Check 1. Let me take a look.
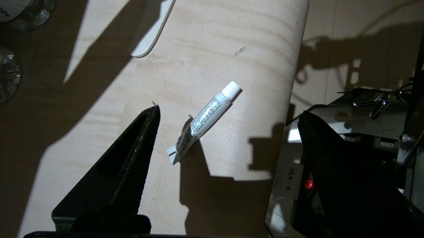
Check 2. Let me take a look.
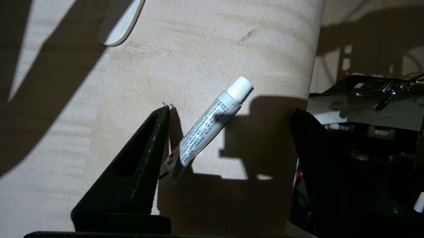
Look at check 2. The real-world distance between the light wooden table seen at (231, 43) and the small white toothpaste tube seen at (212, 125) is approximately 2.0 inches.
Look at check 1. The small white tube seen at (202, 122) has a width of 0.5 inches.
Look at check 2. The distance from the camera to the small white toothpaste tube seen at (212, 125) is 4.6 inches.
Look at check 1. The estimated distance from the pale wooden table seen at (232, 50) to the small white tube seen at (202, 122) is 2.4 inches.
